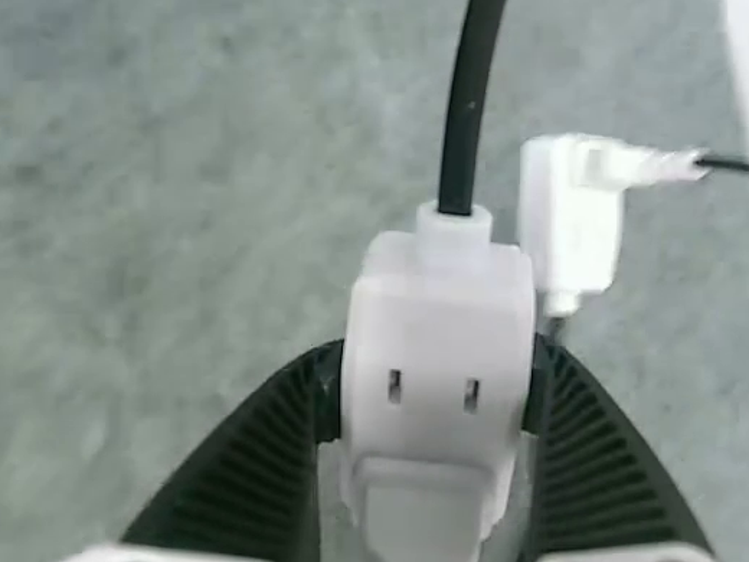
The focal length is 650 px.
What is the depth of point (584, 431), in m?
0.102
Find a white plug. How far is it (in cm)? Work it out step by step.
Pixel: (576, 175)
Edge pixels: (608, 286), (615, 140)
Size in pixels = √((615 - 608)² + (286 - 140)²) = 146 px
Physical size ≈ 4.9 cm
Depth = focal length · physical size / size in pixels = 650 · 4.9 / 146 = 21.8 cm
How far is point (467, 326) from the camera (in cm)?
11.5
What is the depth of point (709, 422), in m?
0.282
